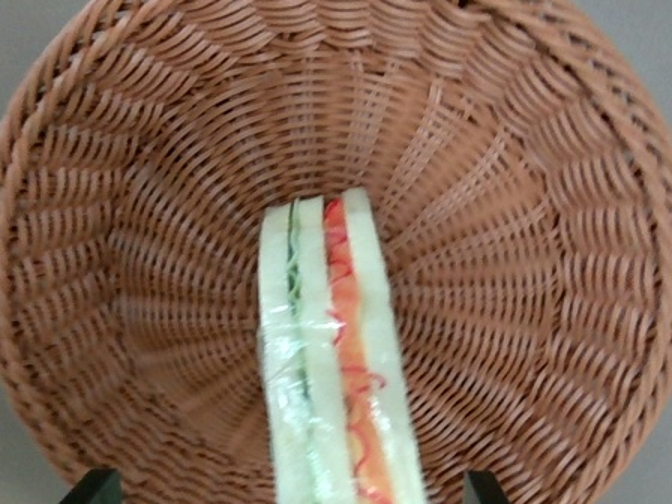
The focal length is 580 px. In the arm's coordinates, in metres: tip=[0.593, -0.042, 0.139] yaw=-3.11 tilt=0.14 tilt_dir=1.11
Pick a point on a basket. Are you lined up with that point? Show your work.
Basket: pixel (267, 66)
Going straight down, the gripper lands at: (313, 405)
Gap right in the picture ≈ -0.024 m
Gap up in the picture ≈ 0.118 m
Picture right, in the arm's axes = (cos(yaw), sin(yaw)) = (cos(-3.11), sin(-3.11)) = (-1.000, -0.032)
Picture up, in the arm's axes = (-sin(yaw), cos(yaw)) = (0.032, -1.000)
Move = gap right × picture right + gap up × picture up = -0.024 × (-1.000, -0.032) + 0.118 × (0.032, -1.000) = (0.028, -0.117) m
Target = tip + move = (0.593, -0.042) + (0.028, -0.117) = (0.621, -0.159) m
Length of the move = √(0.028² + (-0.117)²) = 0.120 m
Lined up (within 0.02 m)? 0.120 ≥ 0.02, so no
